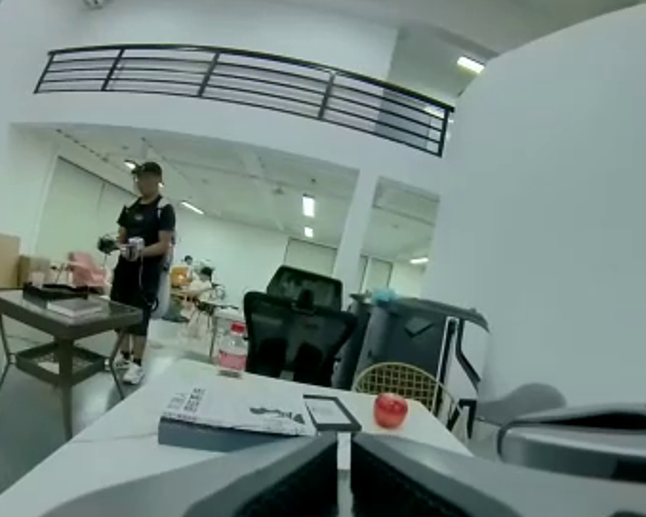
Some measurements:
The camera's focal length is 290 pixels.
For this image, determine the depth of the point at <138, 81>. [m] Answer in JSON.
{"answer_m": 3.22}
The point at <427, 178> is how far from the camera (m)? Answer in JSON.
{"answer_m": 3.09}
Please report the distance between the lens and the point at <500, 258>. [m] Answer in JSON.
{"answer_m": 1.76}
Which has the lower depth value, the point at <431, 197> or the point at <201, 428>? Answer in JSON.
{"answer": "point at <201, 428>"}
